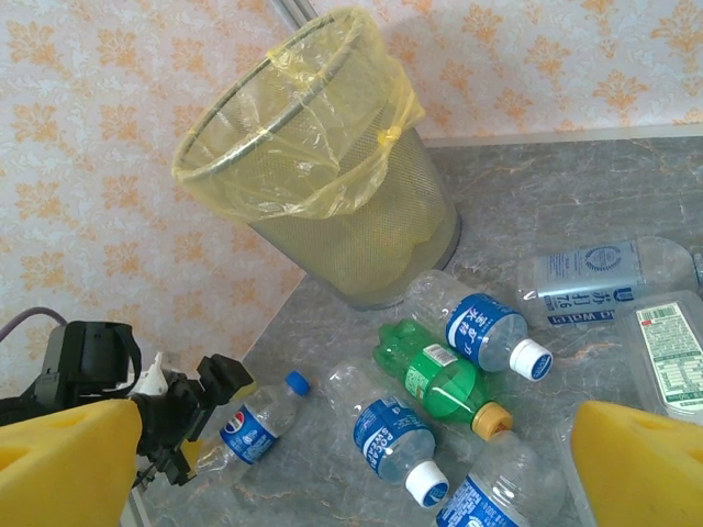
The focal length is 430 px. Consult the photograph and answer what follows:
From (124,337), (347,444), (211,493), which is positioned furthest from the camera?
(211,493)

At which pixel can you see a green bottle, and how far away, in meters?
[439,380], 0.379 meters

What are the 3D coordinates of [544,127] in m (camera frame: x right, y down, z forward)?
(0.272, -0.190, 0.615)

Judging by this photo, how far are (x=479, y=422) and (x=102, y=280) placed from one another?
1.747 feet

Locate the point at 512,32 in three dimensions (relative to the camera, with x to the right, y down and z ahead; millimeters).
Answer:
(195, -283, 530)

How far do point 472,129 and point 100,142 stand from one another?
554mm

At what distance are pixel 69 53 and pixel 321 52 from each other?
317 millimetres

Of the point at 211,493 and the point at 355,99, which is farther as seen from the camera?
the point at 211,493

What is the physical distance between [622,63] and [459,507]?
0.493 metres

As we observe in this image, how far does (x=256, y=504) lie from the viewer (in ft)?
1.584

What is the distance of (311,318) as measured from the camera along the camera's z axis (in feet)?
2.088

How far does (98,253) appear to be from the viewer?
591 millimetres

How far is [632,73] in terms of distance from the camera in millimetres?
483

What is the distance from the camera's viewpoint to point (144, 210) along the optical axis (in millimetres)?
620

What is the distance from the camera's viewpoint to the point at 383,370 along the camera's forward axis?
482 mm

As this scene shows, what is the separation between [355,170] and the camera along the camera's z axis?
15.45 inches

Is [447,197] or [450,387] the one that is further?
[447,197]

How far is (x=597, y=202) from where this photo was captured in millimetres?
472

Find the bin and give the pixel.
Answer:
[319, 165]
